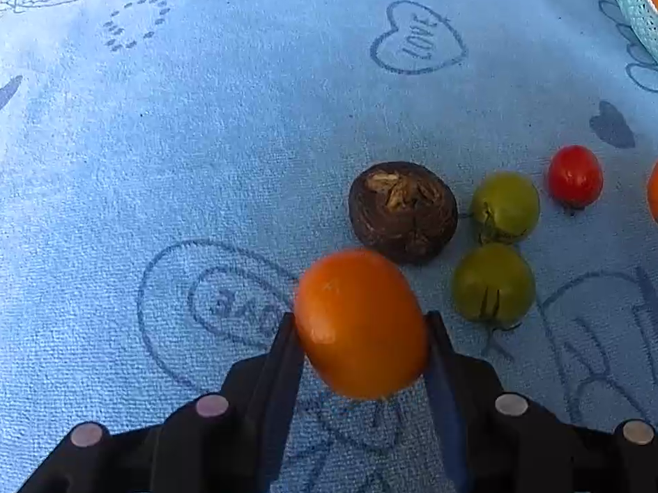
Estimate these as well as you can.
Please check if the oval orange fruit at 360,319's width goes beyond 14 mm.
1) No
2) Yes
2) Yes
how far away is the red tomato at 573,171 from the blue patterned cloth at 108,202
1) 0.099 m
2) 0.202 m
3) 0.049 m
2) 0.202 m
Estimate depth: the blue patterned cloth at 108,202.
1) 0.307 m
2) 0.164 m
2) 0.164 m
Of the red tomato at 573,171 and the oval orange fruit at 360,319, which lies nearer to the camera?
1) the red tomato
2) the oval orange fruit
2) the oval orange fruit
